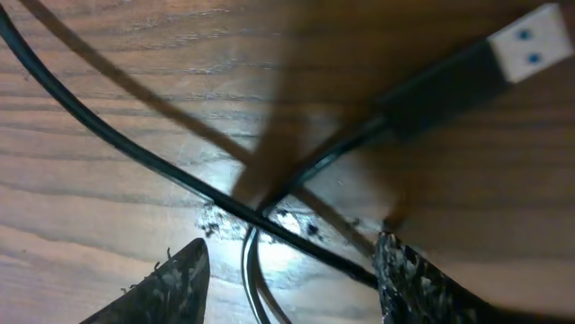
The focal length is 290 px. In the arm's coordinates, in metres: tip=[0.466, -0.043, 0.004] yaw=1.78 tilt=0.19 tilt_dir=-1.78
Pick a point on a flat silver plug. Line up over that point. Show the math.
Flat silver plug: at (526, 45)
Spot straight below the gripper: (290, 243)
Offset right in the image ≈ 0.057 m
Offset up in the image ≈ 0.068 m
Image right, in the arm's axes = (cos(yaw), sin(yaw)) = (cos(1.78), sin(1.78)) = (-0.208, 0.978)
Image up, in the arm's axes = (-sin(yaw), cos(yaw)) = (-0.978, -0.208)
Move = offset right × image right + offset up × image up = 0.057 × (-0.208, 0.978) + 0.068 × (-0.978, -0.208) = (-0.078, 0.042) m
Goal = tip + move = (0.466, -0.043) + (-0.078, 0.042) = (0.388, -0.001) m
Length of the move = √((-0.078)² + 0.042²) = 0.089 m
Lined up already (within 0.02 m)? 0.089 ≥ 0.02, so no
